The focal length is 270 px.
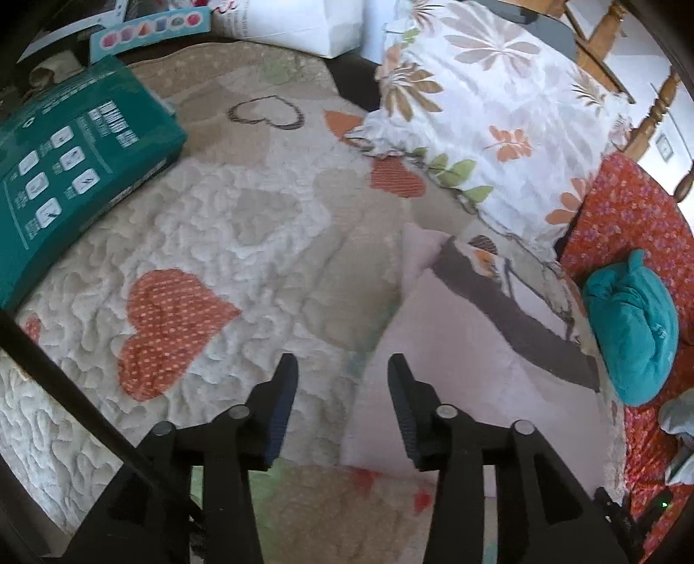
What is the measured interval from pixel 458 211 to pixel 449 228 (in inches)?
2.09

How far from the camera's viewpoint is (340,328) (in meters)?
0.20

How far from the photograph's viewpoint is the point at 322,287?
21.3 cm

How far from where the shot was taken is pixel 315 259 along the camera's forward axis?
21.9cm

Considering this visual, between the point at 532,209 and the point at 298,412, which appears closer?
the point at 298,412

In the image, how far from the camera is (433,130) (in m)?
0.33

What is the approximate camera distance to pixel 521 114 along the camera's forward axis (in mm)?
272

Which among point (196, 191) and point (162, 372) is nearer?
point (162, 372)

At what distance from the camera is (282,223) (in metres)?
0.22

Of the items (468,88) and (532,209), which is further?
(532,209)

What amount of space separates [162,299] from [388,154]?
0.32 meters

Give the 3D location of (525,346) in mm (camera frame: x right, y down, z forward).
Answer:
(202, 62, 240)

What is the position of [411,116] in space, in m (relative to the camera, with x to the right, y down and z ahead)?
(0.102, -0.261, 0.329)

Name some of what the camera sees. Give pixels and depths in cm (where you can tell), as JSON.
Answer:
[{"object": "grey band", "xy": [518, 325]}, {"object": "floral pillow", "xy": [490, 117], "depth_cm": 29.4}, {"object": "heart-patterned quilt", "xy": [243, 243], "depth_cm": 20.1}, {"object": "green box", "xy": [65, 174]}]

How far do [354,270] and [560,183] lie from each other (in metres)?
0.38

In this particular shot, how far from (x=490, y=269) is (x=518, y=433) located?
0.946 feet

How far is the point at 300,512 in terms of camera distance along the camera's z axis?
0.12 meters

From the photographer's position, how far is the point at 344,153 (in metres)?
0.31
